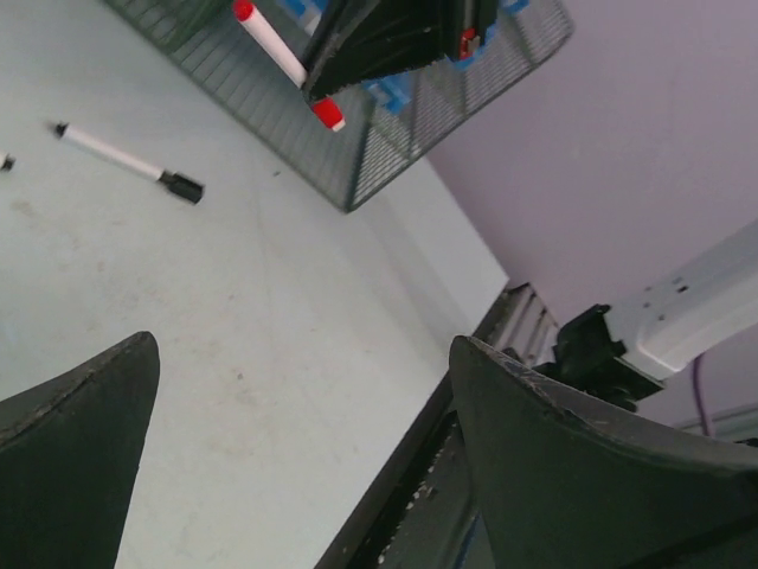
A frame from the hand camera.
Input: In a mirror-image copy of this picture, where would the black-capped white marker at (187, 189) be relative to the red-capped marker at (323, 109): right or left?
Output: right
Input: A gripper sweeps horizontally across the image from the left edge to the right edge. Which does it pass first, the black-capped white marker at (187, 189) or the red-capped marker at (323, 109)?
Output: the black-capped white marker
